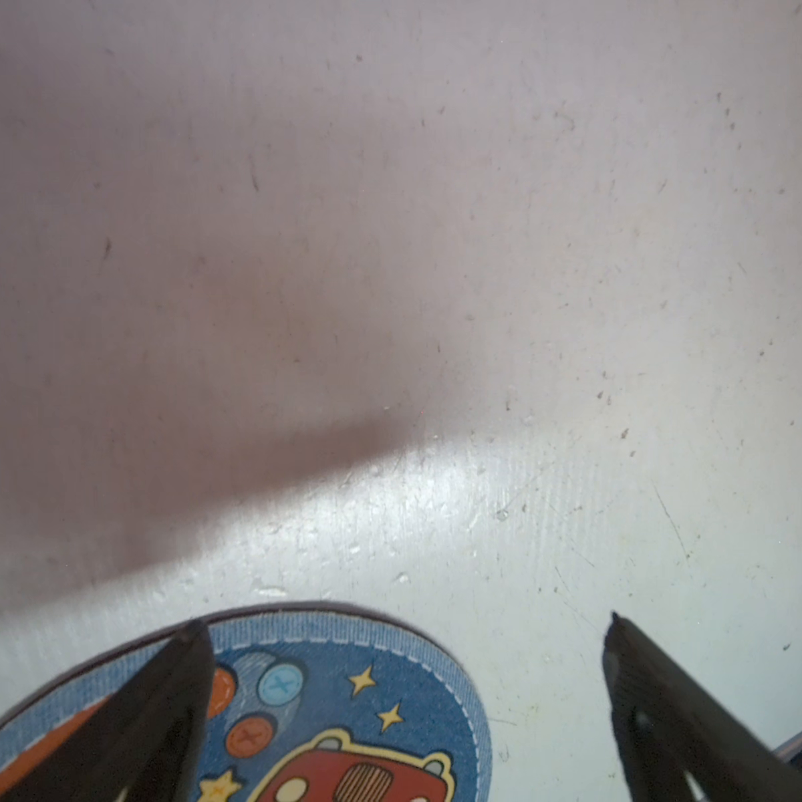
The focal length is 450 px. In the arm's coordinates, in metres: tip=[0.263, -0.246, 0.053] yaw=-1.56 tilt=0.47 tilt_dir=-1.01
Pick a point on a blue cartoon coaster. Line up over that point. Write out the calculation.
Blue cartoon coaster: pixel (345, 708)
Going straight down, the gripper lands at: (347, 551)
Gap right in the picture: about -0.003 m
Gap up in the picture: about -0.051 m
Picture right, in the arm's axes = (cos(yaw), sin(yaw)) = (cos(-1.56), sin(-1.56)) = (0.011, -1.000)
Picture up, in the arm's axes = (-sin(yaw), cos(yaw)) = (1.000, 0.011)
Move = gap right * picture right + gap up * picture up = -0.003 * (0.011, -1.000) + (-0.051) * (1.000, 0.011) = (-0.051, 0.002) m
Target = tip + move = (0.263, -0.246) + (-0.051, 0.002) = (0.212, -0.244) m
Length of the move = sqrt((-0.051)^2 + 0.002^2) = 0.051 m
Lined up before moving (within 0.02 m)? 0.051 >= 0.02, so no
